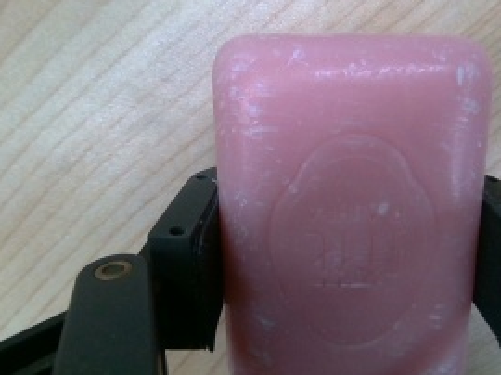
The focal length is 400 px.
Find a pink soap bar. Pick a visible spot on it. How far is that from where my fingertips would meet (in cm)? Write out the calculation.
Where the fingertips would meet: at (336, 198), depth ≈ 11.2 cm
Pink soap bar: at (353, 112), depth ≈ 6.3 cm
Ahead = object depth − fingertip depth = 6.3 − 11.2 = -4.9 cm
Right of the fingertips ≈ -0.2 cm
Down from the fingertips ≈ -1.4 cm
Straight-line distance = √(ahead² + right² + down²) = √((-4.9)² + (-0.2)² + (-1.4)²) = 5.1 cm
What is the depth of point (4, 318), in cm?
12.1
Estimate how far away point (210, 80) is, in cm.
10.3
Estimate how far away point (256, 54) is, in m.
0.064
